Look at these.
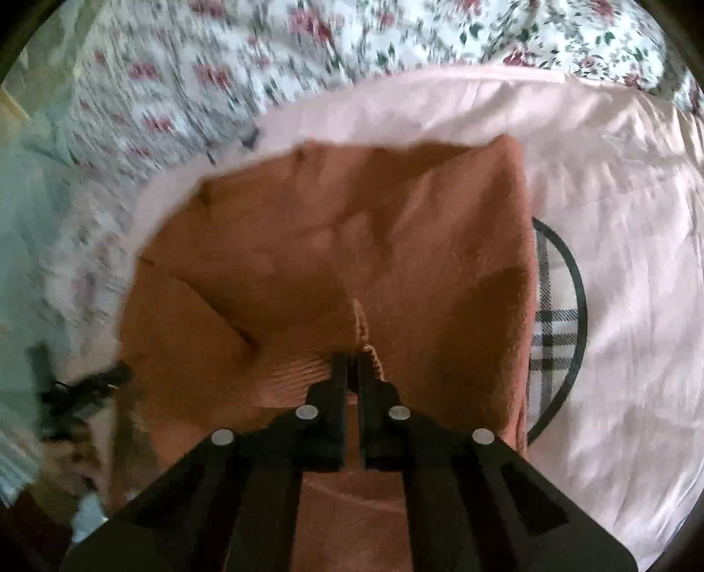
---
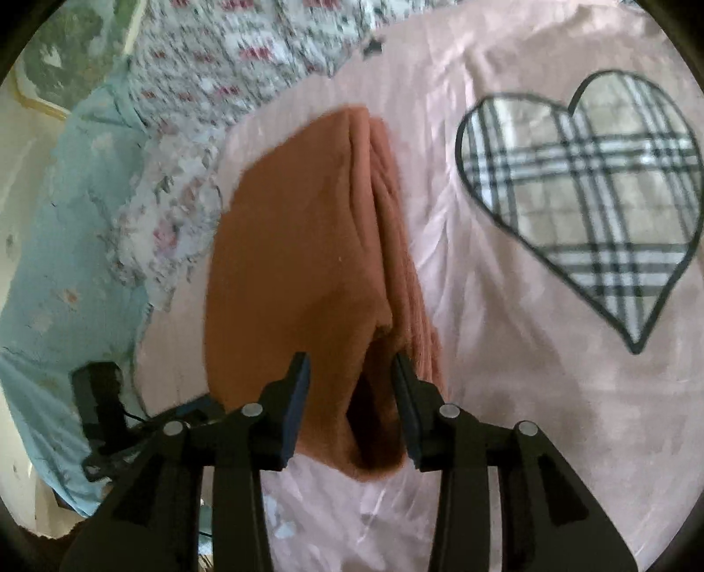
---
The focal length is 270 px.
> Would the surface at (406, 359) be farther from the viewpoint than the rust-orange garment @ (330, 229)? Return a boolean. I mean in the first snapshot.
false
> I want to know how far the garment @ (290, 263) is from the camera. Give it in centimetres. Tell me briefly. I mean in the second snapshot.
Roughly 18.0 centimetres from the viewpoint.
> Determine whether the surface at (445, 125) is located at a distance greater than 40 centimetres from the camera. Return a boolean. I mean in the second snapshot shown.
false
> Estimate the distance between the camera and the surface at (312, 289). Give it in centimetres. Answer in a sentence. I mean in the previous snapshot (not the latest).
The depth is 17.6 centimetres.
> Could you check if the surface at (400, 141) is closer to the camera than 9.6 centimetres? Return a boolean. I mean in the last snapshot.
false
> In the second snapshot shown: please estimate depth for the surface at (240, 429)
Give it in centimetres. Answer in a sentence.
I'd estimate 6.8 centimetres.
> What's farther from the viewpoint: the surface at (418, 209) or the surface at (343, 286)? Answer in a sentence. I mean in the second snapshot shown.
The surface at (418, 209) is further.
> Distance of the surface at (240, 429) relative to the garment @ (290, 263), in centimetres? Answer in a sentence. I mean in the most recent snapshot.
It comes to 12.7 centimetres.
